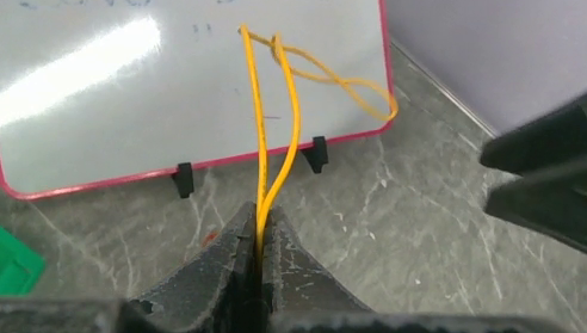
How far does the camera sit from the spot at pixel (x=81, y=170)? Somewhere near 48.6 centimetres.
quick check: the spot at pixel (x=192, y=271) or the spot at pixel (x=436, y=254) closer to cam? The spot at pixel (x=192, y=271) is in front.
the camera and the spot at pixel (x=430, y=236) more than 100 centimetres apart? No
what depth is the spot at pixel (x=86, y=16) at About 47.2 centimetres.
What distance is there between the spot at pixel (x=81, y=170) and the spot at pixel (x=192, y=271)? Just about 43.3 centimetres.
